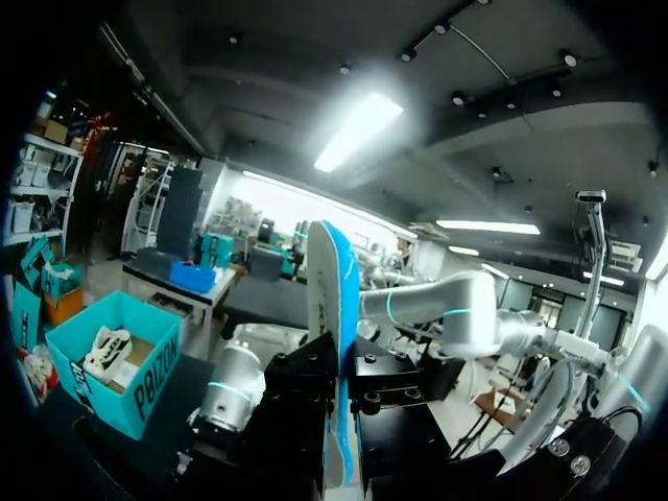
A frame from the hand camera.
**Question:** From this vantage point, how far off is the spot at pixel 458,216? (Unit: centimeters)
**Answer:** 526.7 cm

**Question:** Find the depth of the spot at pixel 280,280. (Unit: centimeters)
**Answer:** 232.3 cm

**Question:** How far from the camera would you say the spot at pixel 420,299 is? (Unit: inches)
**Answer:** 18.4 in

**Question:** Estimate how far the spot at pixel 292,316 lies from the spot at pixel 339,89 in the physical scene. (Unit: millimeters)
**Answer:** 2769 mm

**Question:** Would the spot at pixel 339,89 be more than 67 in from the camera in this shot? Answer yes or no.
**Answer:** yes

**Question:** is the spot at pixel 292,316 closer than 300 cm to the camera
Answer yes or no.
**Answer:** yes

